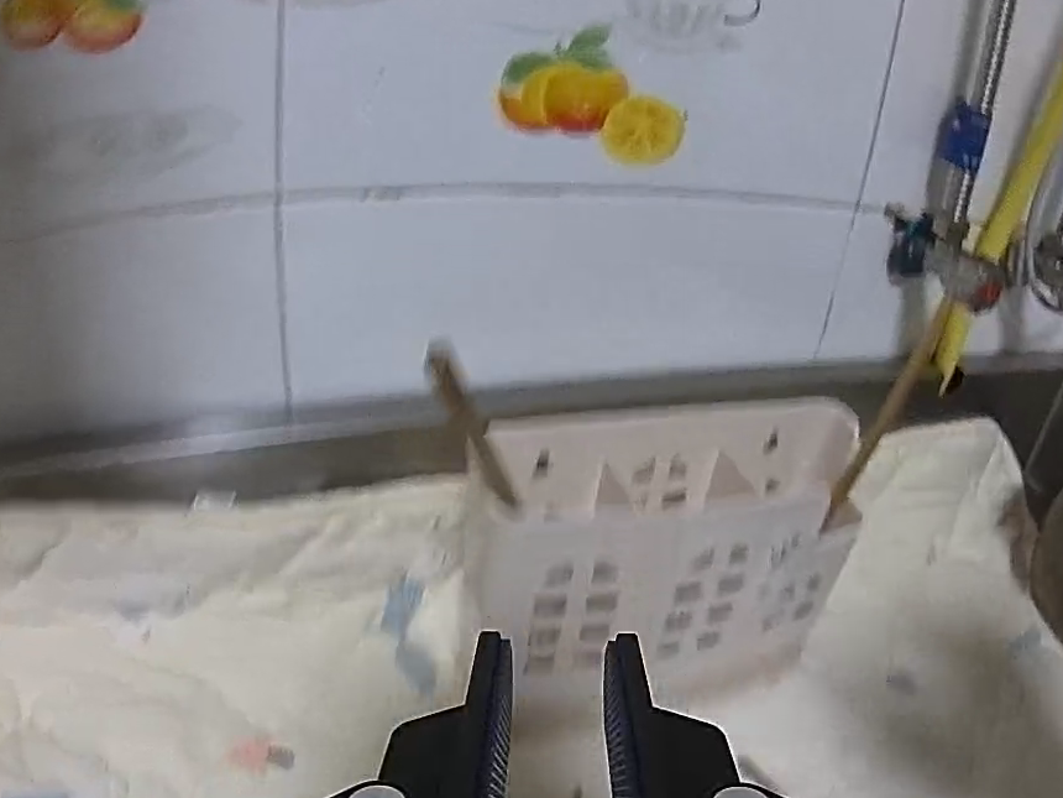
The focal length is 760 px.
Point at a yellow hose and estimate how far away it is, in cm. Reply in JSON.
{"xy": [1020, 188], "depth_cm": 42.8}
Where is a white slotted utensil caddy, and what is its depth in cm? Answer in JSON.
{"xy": [670, 528], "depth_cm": 29.5}
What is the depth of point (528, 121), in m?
0.332
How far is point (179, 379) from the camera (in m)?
0.343
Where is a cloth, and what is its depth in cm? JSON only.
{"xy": [127, 646], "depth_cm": 34.3}
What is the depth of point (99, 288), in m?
0.301
